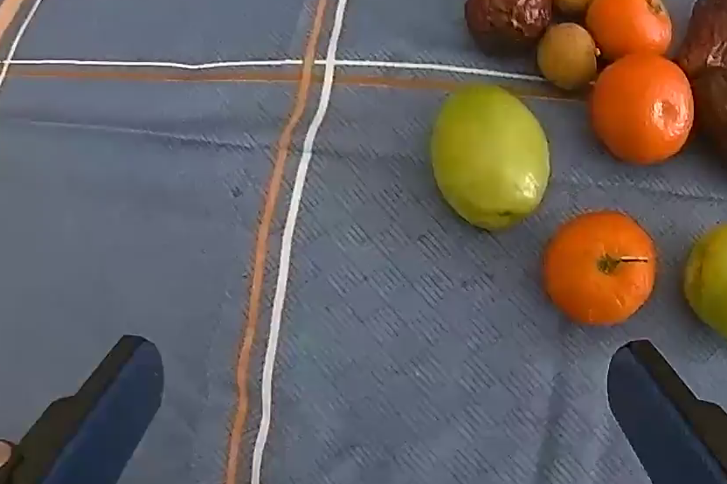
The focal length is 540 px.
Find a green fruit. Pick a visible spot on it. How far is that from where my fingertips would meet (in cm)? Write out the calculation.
Where the fingertips would meet: pixel (378, 321), depth ≈ 13.1 cm
Green fruit: pixel (490, 153), depth ≈ 15.9 cm
Forward = object depth - fingertip depth = 15.9 - 13.1 = 2.8 cm
Right of the fingertips ≈ 3.4 cm
Down from the fingertips ≈ -4.3 cm
Distance = √(forward² + right² + down²) = √(2.8² + 3.4² + (-4.3)²) = 6.2 cm
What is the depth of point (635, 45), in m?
0.178
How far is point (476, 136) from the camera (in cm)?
16.2
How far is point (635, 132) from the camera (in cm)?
16.3
